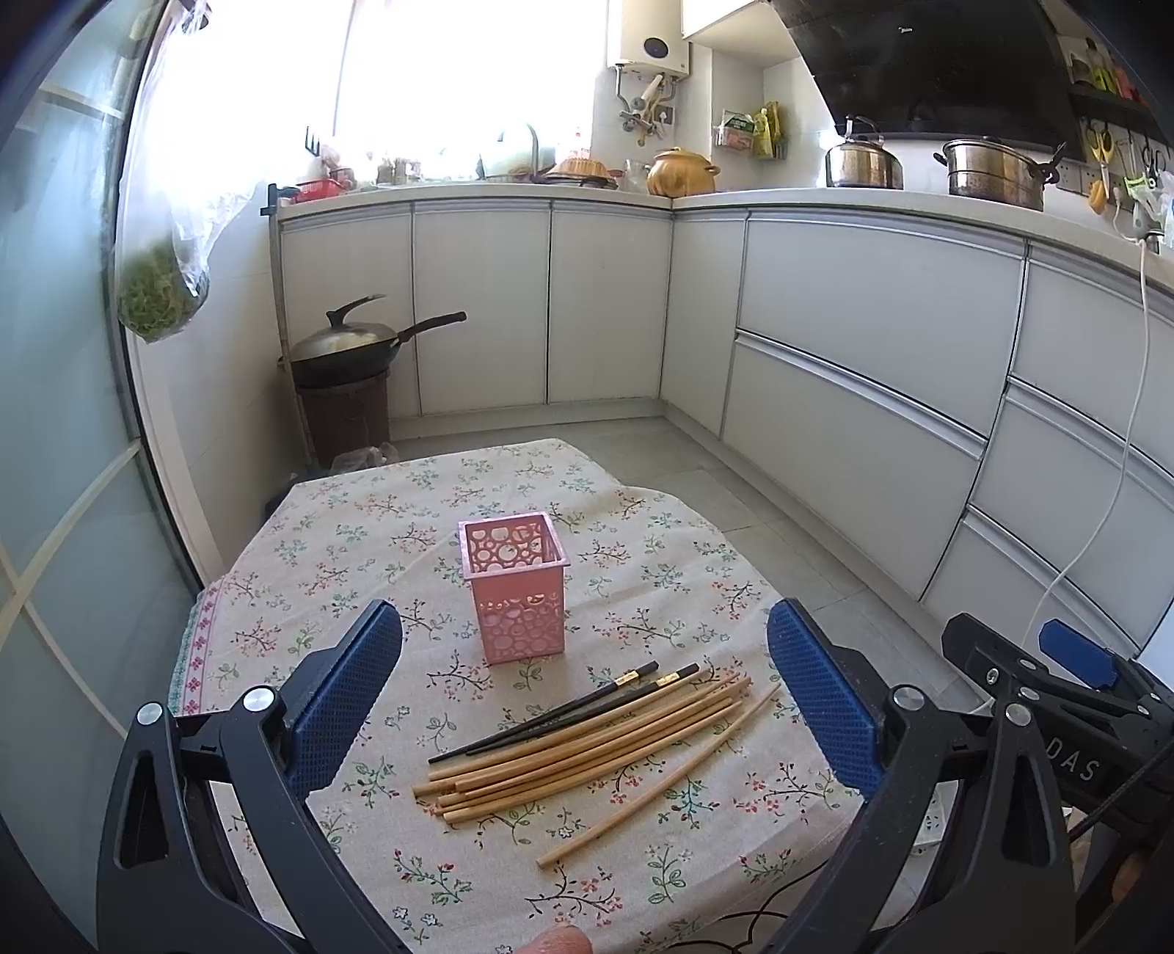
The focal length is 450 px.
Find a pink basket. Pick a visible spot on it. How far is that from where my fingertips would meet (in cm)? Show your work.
Where the fingertips would meet: at (585, 597), depth ≈ 13.1 cm
Pink basket: at (511, 610), depth ≈ 33.2 cm
Ahead = object depth − fingertip depth = 33.2 − 13.1 = 20.1 cm
Right of the fingertips ≈ -5.7 cm
Down from the fingertips ≈ 6.5 cm
Distance = √(ahead² + right² + down²) = √(20.1² + (-5.7)² + 6.5²) = 21.9 cm
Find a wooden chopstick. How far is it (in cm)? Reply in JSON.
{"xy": [519, 750], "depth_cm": 27.8}
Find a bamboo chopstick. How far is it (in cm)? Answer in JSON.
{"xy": [560, 783], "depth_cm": 25.7}
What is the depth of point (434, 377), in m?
1.29
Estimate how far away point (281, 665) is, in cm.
31.5
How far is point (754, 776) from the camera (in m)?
0.26
